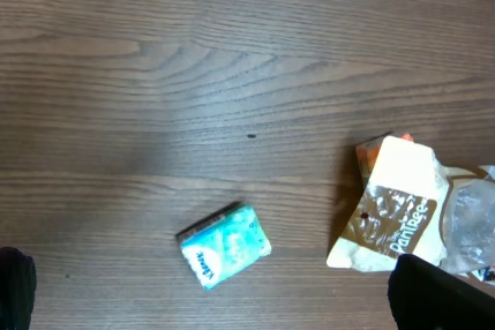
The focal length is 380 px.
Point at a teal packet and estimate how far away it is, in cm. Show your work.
Position in the image: (225, 242)
Edges: (189, 264), (258, 223)
Span in the image = √((258 − 189)² + (264 − 223)²) = 80 px
Physical span ≈ 7.3 cm
Distance = focal length × physical span / span in the image = 380 × 7.3 / 80 = 34.7 cm
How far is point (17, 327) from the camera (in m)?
0.094
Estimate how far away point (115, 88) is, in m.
0.344
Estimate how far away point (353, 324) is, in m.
0.403
